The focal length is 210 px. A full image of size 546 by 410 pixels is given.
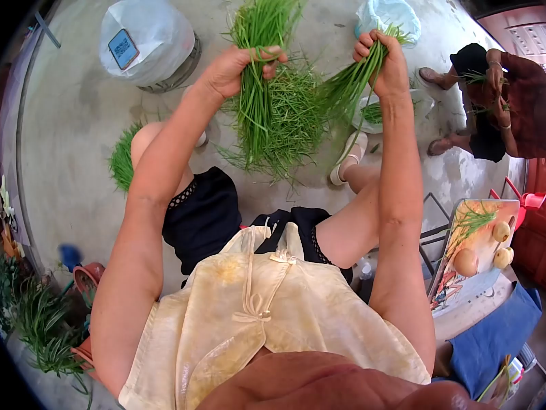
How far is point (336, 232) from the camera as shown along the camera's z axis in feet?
1.52

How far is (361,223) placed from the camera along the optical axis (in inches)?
16.24

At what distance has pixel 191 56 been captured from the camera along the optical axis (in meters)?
0.60

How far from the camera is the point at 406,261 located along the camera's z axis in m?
0.24

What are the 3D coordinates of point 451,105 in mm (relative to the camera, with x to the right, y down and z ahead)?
(974, -549, 739)

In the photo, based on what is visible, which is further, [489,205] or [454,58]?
[454,58]

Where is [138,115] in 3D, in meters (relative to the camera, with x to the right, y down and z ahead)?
(-0.580, -0.371, 0.699)

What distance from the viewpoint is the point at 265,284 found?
257 mm

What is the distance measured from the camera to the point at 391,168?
0.999ft

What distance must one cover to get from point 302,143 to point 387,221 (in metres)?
0.54

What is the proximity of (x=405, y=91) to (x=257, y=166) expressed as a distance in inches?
25.07

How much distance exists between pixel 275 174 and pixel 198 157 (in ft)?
1.03

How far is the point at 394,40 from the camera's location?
19.5cm

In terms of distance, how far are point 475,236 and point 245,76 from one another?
684 millimetres

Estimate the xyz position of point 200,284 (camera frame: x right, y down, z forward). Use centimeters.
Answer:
(-8.4, 9.1, 21.9)

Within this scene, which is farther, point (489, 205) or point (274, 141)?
point (274, 141)

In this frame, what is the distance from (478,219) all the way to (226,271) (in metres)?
0.63

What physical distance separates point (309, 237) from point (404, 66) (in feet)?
1.35

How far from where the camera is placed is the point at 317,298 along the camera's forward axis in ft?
0.85

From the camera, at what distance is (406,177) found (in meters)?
0.29
